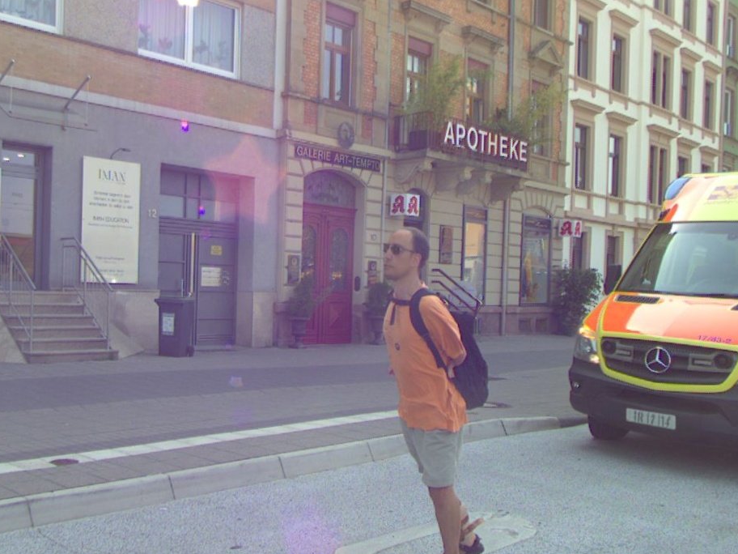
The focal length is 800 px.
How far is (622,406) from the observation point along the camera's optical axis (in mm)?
7414

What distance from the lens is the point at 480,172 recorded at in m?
22.6

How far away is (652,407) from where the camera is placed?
722 cm

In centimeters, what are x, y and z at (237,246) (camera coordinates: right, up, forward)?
(-291, 65, 1748)

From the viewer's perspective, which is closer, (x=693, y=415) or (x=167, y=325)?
(x=693, y=415)

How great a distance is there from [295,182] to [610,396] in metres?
11.3

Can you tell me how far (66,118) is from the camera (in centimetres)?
1349

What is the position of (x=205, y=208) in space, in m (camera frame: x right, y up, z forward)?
(-3.51, 1.42, 16.90)

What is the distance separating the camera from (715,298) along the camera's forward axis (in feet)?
24.8

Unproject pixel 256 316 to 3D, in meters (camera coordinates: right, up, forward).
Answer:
(-2.45, -0.81, 17.23)

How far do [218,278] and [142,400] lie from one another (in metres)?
8.75

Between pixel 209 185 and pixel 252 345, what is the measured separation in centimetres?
340

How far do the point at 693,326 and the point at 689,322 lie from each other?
9 centimetres

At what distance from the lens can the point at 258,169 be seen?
17.3 m

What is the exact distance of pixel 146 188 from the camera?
1497 cm

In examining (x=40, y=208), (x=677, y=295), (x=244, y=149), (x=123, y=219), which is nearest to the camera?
(x=677, y=295)

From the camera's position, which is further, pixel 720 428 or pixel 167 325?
pixel 167 325

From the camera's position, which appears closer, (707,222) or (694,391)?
(694,391)

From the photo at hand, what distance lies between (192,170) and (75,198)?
3233 mm

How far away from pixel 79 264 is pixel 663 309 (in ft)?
32.1

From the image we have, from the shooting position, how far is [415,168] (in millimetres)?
20472

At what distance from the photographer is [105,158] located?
14188mm

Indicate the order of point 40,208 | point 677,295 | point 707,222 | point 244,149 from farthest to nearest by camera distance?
point 244,149, point 40,208, point 707,222, point 677,295
